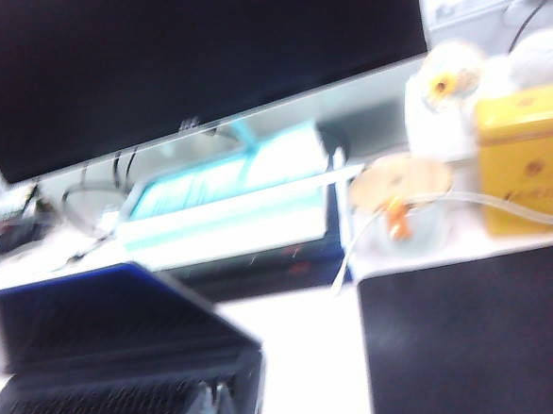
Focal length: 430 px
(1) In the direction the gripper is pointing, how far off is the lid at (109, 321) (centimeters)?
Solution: 17.7 cm
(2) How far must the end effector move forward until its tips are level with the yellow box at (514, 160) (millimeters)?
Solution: 309 mm
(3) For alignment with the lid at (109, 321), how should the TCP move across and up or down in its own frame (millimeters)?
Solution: left: 106 mm / down: 152 mm
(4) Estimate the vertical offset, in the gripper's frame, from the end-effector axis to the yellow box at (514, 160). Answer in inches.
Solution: down: 2.9 in
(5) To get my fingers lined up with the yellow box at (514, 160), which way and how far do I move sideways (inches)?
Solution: right: 9.4 in
